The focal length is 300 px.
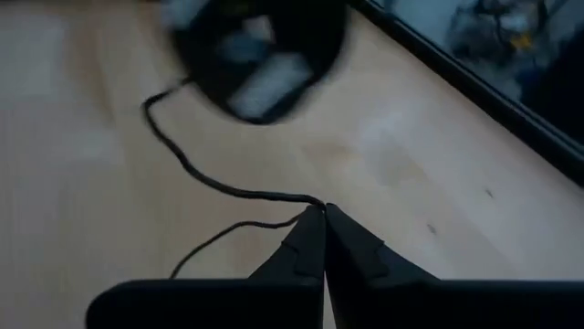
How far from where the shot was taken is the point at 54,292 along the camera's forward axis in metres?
0.155

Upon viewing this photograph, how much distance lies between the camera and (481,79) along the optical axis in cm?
32.4

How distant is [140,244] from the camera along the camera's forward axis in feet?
0.583

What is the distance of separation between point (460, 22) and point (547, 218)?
2.816 metres

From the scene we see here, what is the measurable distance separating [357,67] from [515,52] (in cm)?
236.5

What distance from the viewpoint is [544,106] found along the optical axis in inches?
65.11

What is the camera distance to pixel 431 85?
335 millimetres

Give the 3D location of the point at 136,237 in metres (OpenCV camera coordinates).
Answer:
(-0.097, 0.043, 0.180)

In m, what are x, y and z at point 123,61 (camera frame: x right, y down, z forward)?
(-0.168, -0.102, 0.288)

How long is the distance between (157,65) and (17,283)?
0.210 m

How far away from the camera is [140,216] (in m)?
0.189

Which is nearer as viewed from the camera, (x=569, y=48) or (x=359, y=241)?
(x=359, y=241)

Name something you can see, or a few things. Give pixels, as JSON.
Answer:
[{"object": "cord", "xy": [197, 174]}]

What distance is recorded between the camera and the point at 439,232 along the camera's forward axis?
0.211 m

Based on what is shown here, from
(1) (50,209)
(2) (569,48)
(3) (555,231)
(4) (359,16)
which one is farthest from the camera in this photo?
(2) (569,48)

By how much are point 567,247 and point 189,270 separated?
0.266 metres

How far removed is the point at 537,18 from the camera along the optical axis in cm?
206.1

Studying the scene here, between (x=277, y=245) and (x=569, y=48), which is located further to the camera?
(x=569, y=48)
